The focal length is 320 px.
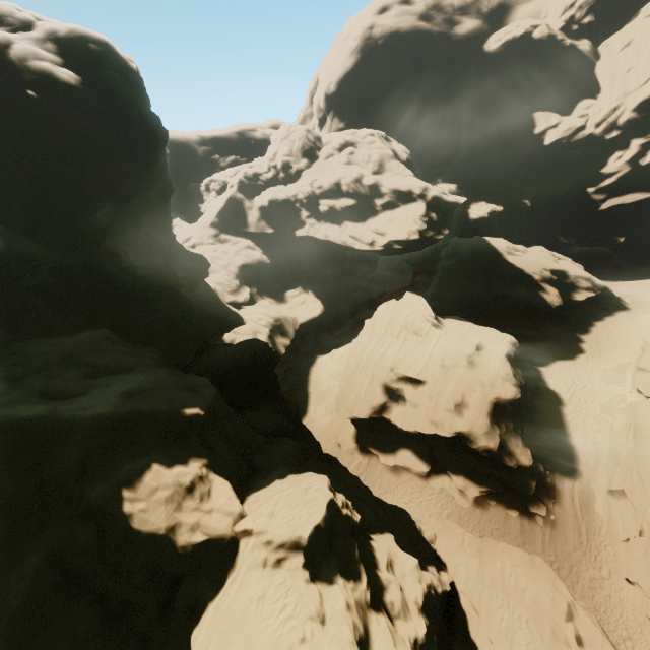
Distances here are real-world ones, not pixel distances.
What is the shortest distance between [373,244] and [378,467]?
85.0 ft

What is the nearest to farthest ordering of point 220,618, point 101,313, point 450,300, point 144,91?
1. point 220,618
2. point 101,313
3. point 144,91
4. point 450,300

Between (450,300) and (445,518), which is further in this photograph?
(450,300)

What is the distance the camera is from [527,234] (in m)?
63.2

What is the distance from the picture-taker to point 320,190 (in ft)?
152

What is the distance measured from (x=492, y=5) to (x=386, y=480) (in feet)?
329

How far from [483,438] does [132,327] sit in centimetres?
2630

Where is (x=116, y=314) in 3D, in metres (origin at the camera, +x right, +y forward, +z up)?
(-14.30, 22.27, 0.73)

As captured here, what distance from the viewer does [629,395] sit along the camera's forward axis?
1099 inches

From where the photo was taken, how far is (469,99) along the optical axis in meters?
73.0

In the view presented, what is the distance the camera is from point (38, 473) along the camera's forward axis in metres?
13.0

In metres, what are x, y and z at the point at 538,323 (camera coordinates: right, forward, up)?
(26.50, 40.28, 0.19)

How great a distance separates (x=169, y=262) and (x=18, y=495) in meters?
18.9

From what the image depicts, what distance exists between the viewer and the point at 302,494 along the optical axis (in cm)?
1413

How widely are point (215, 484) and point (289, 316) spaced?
30.3m

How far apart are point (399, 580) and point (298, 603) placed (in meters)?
5.02

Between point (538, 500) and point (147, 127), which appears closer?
point (538, 500)

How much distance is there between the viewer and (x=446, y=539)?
752 inches

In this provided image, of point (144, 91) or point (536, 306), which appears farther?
point (536, 306)

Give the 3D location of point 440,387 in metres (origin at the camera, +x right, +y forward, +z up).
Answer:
(9.37, 26.42, -5.08)

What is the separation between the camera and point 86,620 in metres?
11.4

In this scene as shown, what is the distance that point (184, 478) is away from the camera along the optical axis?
43.9 ft

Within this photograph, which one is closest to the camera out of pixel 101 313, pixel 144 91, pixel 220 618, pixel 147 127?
pixel 220 618
